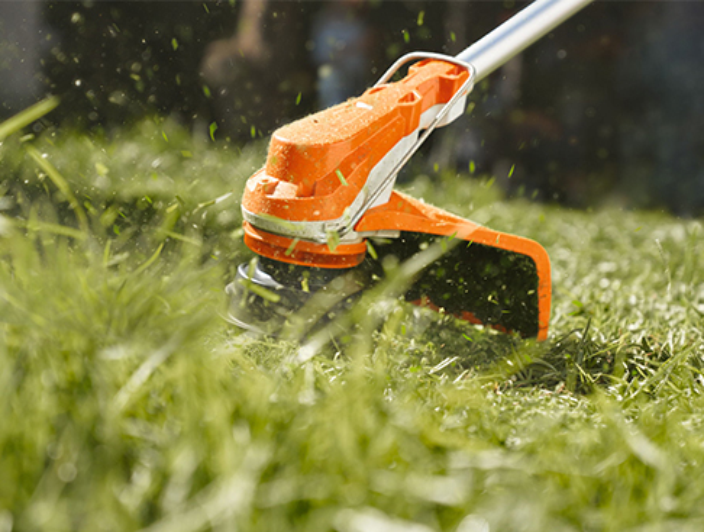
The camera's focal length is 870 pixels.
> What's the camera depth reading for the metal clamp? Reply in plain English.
It's roughly 738 millimetres from the lens.
